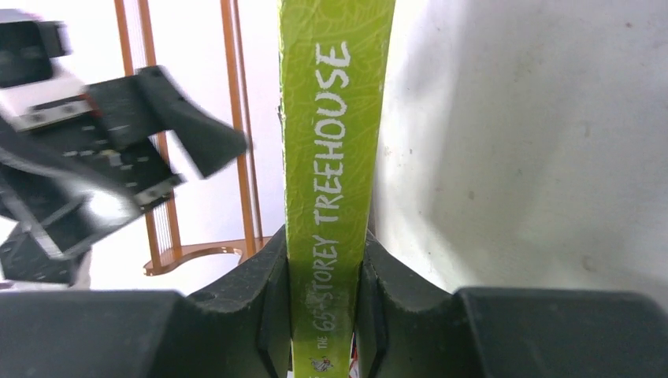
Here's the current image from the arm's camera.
Which is the far one, the point at column 287, row 118 or the point at column 476, row 142?
Answer:
The point at column 476, row 142.
distance the point at column 309, row 116 and the point at column 287, row 118
Answer:
~5 mm.
How much further from the lens than the point at column 599, row 222 is the point at column 512, row 148?
Answer:
~42 mm.
